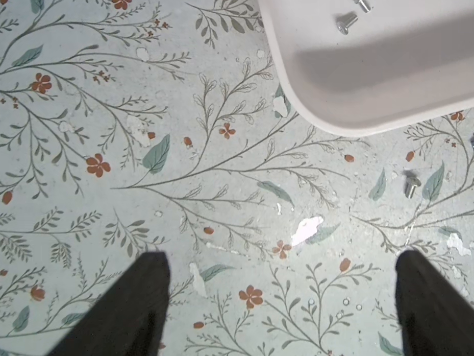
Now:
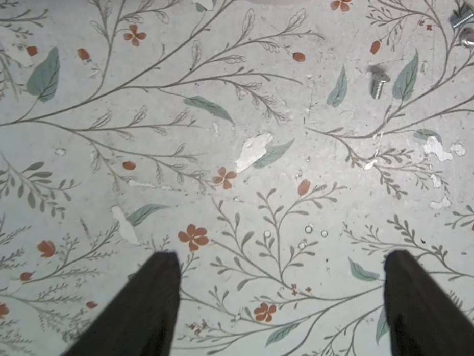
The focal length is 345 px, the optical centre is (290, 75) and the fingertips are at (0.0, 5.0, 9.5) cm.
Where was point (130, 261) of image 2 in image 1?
[197, 310]
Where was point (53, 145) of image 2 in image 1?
[153, 208]
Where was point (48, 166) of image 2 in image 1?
[147, 224]
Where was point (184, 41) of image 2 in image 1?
[263, 138]
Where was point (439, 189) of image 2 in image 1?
[458, 280]
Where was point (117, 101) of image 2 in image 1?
[206, 179]
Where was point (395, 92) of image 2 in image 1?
[424, 193]
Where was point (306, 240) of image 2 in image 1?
[343, 311]
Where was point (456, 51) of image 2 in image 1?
out of view
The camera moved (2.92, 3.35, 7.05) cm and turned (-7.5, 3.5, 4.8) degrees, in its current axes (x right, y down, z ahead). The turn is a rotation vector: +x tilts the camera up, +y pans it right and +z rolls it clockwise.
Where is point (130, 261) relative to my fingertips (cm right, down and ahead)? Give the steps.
In image 1: (197, 310)
Lens distortion: small
Without the rotation = (197, 310) rotated by (7.5, -3.5, -4.8) degrees = (199, 259)
Shift in x = 199 - 130 = 69 px
Pixels from centre = 199 - 290 = -91 px
Depth = (focal length * move right - pixels from centre * move ahead) / shift = (345 * 2.92 - (-91) * 7.05) / 69 = (1007.4 - (-641.55)) / 69 = 1648.95 / 69 = 23.9 cm
Right of the camera: about -11.0 cm
Down from the camera: about 12.1 cm
Offset = (right, down, depth) - fingertips = (-11.0, 12.1, 23.9) - (0.0, 5.0, 9.5) = (-11.0, 7.1, 14.4) cm
Between the fingers? no
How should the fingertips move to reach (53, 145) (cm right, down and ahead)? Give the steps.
In image 1: (153, 208)
Lens distortion: small
Without the rotation = (153, 208) rotated by (7.5, -3.5, -4.8) degrees = (144, 172)
Shift in x = 144 - 53 = 91 px
Pixels from centre = 144 - 290 = -146 px
Depth = (focal length * move right - pixels from centre * move ahead) / shift = (345 * 2.92 - (-146) * 7.05) / 91 = (1007.4 - (-1029.3)) / 91 = 2036.7 / 91 = 22.4 cm
Right of the camera: about -15.4 cm
Down from the camera: about 4.3 cm
Offset = (right, down, depth) - fingertips = (-15.4, 4.3, 22.4) - (0.0, 5.0, 9.5) = (-15.4, -0.7, 12.9) cm
Between the fingers? no
